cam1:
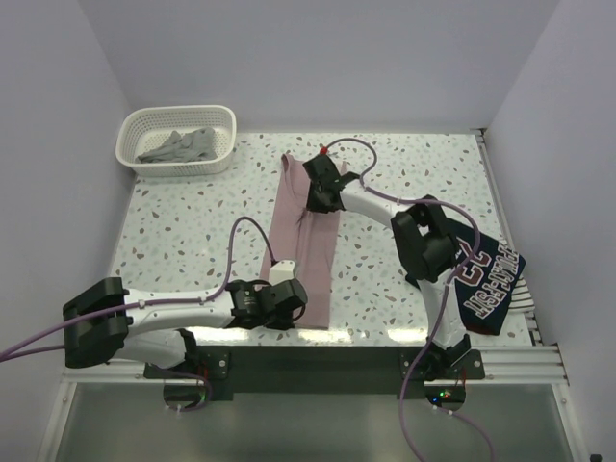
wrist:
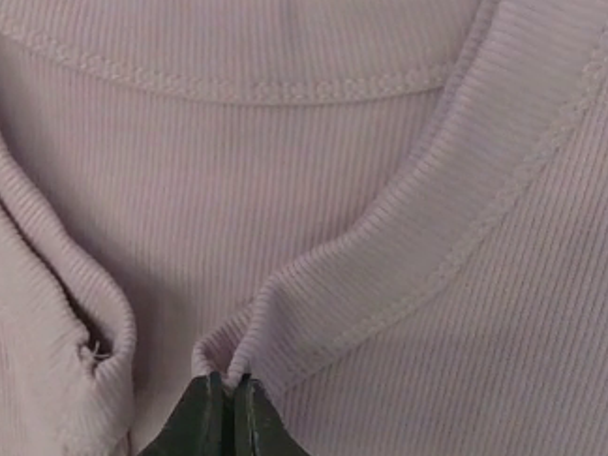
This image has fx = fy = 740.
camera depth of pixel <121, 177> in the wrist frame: 164 millimeters
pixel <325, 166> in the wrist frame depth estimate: 157 millimeters
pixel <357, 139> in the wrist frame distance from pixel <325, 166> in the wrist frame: 8 millimeters
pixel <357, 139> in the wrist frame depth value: 155 millimeters
